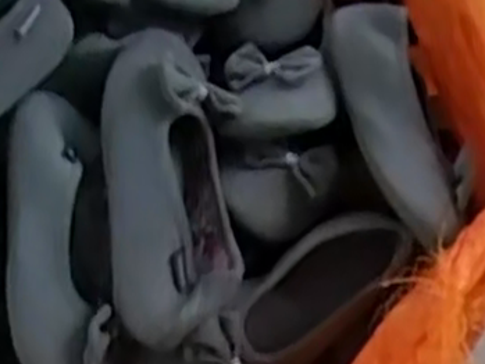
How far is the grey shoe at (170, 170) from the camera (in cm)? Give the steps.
Opposite edges: (158, 29), (175, 347)
Actual span across the view ≈ 23.5 cm
Span in pixels = √((175 - 158)² + (347 - 29)²) = 318 px
Focal length ≈ 1010 px
Depth = focal length × actual span / span in pixels = 1010 × 23.5 / 318 = 74.6 cm
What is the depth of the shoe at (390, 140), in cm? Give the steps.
Opposite edges: (359, 4), (426, 248)
Actual span across the view ≈ 19.4 cm
Span in pixels = √((426 - 359)² + (248 - 4)²) = 253 px
Depth = focal length × actual span / span in pixels = 1010 × 19.4 / 253 = 77.4 cm
